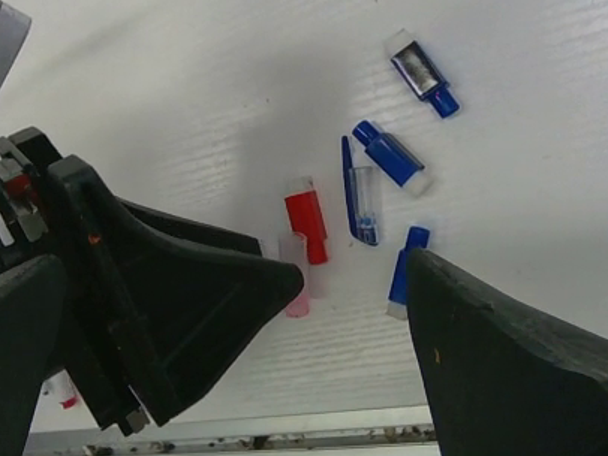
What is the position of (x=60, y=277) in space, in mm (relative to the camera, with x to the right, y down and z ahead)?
(-61, 12, 145)

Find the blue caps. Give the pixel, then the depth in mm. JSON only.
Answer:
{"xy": [396, 156], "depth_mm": 251}

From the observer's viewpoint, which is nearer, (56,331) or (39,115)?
(56,331)

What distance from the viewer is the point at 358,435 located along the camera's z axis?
1.004 feet

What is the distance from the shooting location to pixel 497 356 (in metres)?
0.098

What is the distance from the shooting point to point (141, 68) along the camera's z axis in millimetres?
310

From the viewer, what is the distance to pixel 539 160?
9.52 inches

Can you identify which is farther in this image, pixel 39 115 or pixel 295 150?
pixel 39 115

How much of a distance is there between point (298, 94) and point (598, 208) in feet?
0.440

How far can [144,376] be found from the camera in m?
0.197

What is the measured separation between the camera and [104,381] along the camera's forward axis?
19.3 centimetres

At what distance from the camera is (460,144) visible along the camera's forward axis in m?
0.253

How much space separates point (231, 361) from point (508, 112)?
149 millimetres

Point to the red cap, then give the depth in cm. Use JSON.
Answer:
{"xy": [303, 220], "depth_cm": 27.2}

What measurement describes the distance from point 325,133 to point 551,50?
9.9 centimetres

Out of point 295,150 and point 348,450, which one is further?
point 348,450

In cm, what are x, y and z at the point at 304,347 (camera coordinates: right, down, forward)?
(0.0, 5.8, 29.5)

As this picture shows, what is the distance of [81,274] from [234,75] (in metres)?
0.144

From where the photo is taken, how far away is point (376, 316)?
0.913 ft
